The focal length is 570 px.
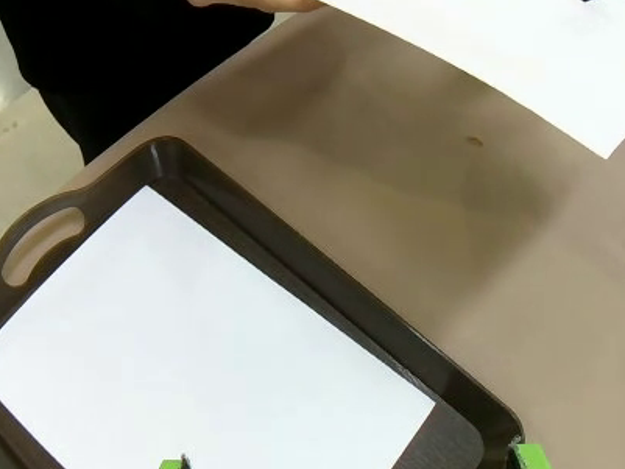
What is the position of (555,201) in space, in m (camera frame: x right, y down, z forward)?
(0.236, -0.035, 0.515)

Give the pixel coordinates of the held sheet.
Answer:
(477, 17)

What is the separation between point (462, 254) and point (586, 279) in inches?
4.95

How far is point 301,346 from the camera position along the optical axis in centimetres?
41.5

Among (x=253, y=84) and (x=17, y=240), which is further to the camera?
(x=253, y=84)

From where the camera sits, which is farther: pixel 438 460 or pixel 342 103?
pixel 342 103

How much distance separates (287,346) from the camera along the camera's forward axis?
0.413m

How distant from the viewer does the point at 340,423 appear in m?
0.390

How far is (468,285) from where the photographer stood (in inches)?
18.13

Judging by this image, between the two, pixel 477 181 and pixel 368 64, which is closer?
pixel 477 181

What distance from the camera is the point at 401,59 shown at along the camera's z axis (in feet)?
1.905

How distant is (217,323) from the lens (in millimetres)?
417

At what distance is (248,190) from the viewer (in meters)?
0.482

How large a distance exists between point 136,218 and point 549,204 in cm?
37.8

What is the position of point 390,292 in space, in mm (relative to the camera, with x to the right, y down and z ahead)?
(63, 46, 451)

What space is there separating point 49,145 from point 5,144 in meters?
0.148

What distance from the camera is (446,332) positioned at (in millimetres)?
438

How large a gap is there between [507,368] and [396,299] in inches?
4.22
